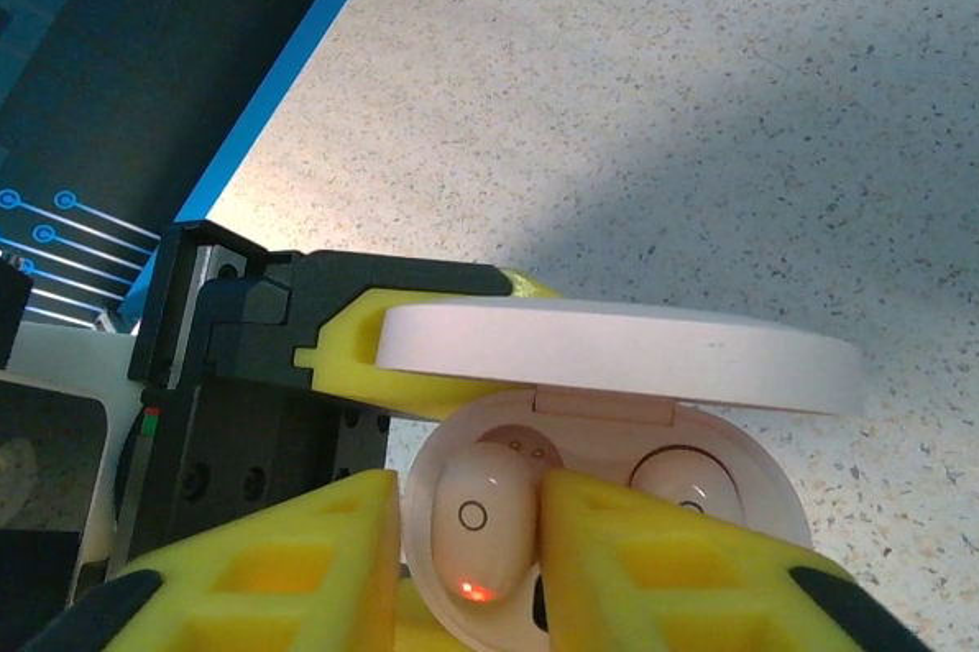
Q: If the robot collected items in top-down order as shown in the photo, which of the earbud at <482, 524> or the raised lid would be collected earlier?
A: the raised lid
Q: If the photo were read like a map with north at the top, which of the raised lid or the earbud at <482, 524> would be further north?
A: the raised lid
